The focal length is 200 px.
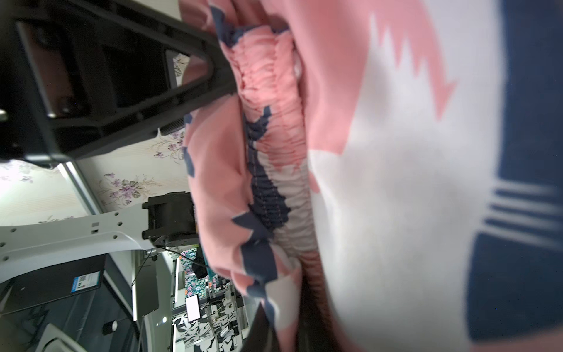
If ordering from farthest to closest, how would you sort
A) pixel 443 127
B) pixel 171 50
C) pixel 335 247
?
pixel 171 50 → pixel 335 247 → pixel 443 127

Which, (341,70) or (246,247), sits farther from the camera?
(246,247)

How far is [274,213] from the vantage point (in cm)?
8.6

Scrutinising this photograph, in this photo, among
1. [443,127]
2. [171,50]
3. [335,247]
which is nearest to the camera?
[443,127]

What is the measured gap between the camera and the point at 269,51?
0.07 meters

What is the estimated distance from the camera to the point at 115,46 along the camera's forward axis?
80mm

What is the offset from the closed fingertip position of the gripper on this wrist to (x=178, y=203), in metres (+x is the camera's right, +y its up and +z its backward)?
(-0.192, 0.003, -0.269)

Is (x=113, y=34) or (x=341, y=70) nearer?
(x=341, y=70)

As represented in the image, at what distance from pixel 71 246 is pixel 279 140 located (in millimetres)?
389

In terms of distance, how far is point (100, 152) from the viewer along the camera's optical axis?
88mm

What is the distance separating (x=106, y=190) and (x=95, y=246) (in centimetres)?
42.9

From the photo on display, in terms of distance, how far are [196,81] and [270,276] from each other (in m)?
0.08

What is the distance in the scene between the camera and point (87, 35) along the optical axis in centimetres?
7.5

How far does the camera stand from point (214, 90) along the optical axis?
0.09 metres

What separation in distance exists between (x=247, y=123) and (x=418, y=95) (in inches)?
2.34

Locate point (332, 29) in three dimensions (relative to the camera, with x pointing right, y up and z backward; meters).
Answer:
(0.014, 0.037, -0.053)

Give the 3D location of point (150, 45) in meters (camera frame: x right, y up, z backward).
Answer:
(-0.057, 0.053, -0.086)

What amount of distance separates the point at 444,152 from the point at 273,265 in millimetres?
61

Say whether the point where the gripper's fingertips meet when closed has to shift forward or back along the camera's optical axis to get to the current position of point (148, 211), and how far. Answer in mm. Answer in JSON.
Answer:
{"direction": "forward", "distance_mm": 236}

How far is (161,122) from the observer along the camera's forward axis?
0.294 ft

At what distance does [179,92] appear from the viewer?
87 millimetres

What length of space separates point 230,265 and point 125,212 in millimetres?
338

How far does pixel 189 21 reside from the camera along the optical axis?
0.269 ft

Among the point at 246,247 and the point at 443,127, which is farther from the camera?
the point at 246,247

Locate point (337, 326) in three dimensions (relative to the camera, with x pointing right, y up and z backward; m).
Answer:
(0.020, -0.050, -0.070)

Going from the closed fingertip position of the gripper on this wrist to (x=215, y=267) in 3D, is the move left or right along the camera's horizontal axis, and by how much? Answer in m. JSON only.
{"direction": "left", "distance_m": 0.028}

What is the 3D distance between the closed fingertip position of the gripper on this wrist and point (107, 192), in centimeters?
77.7
